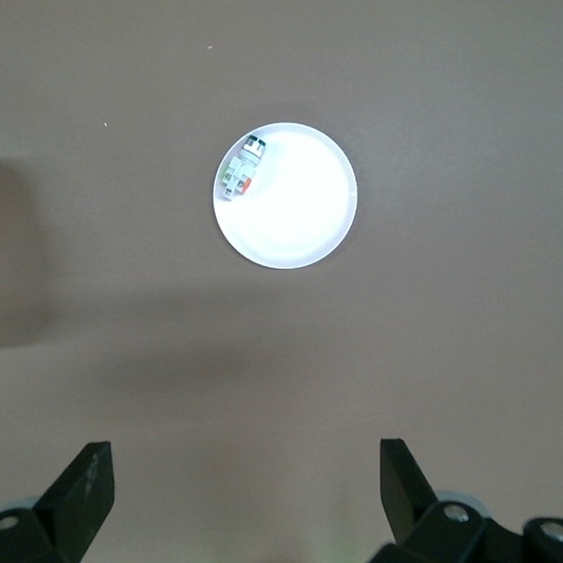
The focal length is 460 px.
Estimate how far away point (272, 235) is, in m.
0.60
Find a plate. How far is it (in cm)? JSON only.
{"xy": [292, 216], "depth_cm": 59.8}
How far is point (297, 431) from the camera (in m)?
0.64
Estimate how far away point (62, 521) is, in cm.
11.6
